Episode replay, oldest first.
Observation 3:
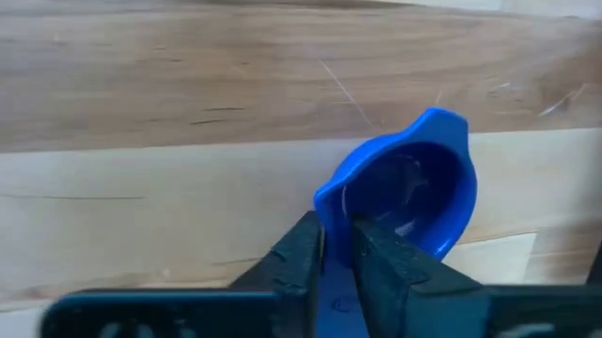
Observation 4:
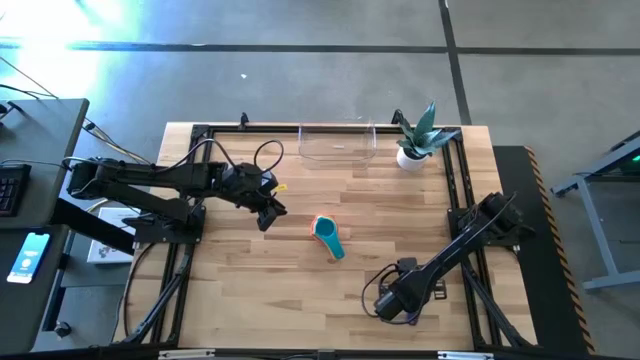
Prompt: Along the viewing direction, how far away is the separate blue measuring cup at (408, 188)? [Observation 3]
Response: around 11.7 centimetres

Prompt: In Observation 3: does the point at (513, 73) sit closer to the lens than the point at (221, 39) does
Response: no

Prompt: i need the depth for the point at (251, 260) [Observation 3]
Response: around 11.9 centimetres

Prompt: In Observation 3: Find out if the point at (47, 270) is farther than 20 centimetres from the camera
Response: no

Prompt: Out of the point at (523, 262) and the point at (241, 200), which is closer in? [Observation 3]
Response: the point at (241, 200)

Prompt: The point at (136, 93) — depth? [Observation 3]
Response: around 9.0 centimetres

